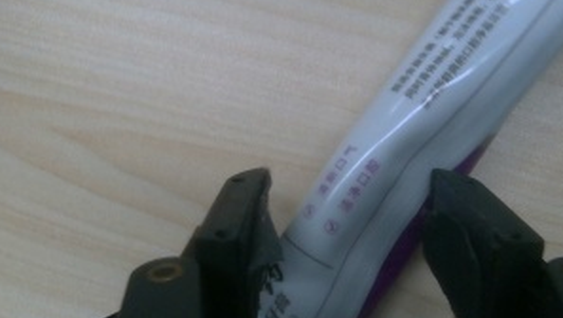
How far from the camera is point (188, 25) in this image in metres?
0.136

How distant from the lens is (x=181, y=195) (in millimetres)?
136

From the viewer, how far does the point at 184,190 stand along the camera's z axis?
0.136 meters

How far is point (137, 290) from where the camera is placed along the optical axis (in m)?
0.064

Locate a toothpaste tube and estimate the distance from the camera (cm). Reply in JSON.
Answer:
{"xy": [440, 88], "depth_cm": 10.4}

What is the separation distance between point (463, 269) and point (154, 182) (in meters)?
0.099

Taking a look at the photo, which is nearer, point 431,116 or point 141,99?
point 431,116

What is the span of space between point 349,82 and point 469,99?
3.7 cm

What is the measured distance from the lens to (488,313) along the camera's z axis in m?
0.068

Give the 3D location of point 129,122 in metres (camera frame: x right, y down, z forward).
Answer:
(-0.049, -0.012, 0.139)

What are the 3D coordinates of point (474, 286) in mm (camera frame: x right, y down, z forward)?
(35, 23, 71)

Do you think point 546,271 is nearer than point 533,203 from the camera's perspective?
Yes

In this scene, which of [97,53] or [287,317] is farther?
[97,53]

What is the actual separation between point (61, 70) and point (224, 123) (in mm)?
59

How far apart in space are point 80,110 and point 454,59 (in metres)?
0.119

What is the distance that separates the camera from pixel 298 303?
0.100 m

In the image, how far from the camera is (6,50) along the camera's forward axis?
147 millimetres

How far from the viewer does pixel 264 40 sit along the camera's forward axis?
13.2 cm
